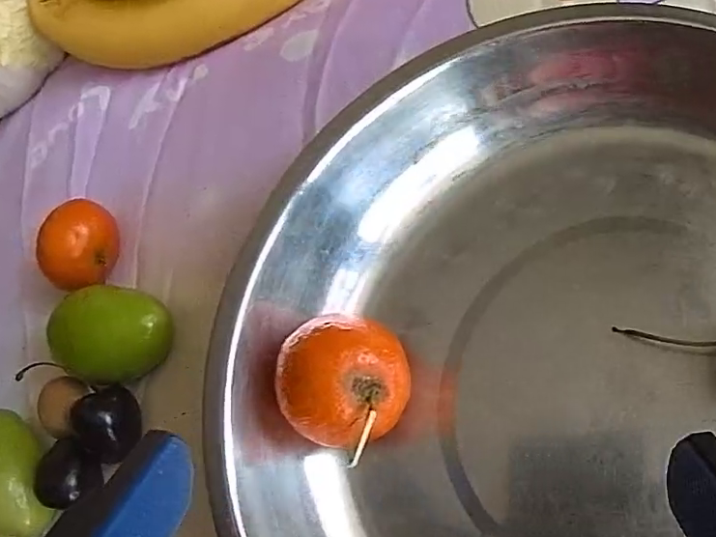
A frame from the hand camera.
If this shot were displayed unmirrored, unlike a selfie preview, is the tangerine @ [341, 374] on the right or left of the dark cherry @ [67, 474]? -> Right.
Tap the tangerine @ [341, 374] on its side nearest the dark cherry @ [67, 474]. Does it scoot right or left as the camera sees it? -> Right.
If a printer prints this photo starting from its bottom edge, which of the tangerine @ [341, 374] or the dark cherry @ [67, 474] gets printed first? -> The dark cherry.
